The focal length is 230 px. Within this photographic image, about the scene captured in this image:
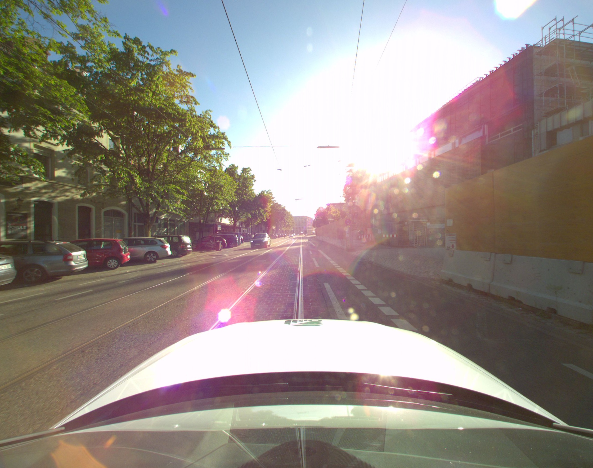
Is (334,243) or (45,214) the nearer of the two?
(45,214)

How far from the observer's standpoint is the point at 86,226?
16536 mm

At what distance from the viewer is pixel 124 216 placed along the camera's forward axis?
782 inches

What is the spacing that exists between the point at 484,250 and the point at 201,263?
1188cm

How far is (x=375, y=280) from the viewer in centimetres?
734

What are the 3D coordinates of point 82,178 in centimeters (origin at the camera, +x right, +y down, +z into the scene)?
(-1536, -392, 1675)

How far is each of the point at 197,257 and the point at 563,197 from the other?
1824cm

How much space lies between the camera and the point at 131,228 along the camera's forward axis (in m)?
20.4

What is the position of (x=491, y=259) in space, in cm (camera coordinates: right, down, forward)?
(487, 62, 565)

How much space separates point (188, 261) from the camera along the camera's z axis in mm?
13728

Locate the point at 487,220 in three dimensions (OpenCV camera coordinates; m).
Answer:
(4.90, -0.34, 5.82)

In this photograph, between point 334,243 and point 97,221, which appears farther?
point 334,243

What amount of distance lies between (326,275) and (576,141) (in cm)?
641

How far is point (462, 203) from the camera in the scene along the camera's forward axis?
6714mm

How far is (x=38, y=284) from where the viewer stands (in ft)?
25.1

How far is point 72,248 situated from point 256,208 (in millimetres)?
28229

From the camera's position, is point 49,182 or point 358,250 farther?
point 358,250

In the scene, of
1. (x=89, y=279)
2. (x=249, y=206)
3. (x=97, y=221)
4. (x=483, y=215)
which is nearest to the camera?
(x=483, y=215)

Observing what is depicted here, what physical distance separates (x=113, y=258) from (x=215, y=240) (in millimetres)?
12670

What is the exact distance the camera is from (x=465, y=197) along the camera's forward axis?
6.61 meters

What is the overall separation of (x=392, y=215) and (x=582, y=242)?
45922mm

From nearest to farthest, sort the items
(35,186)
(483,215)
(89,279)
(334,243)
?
(483,215), (89,279), (35,186), (334,243)

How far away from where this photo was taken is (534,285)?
4563 millimetres
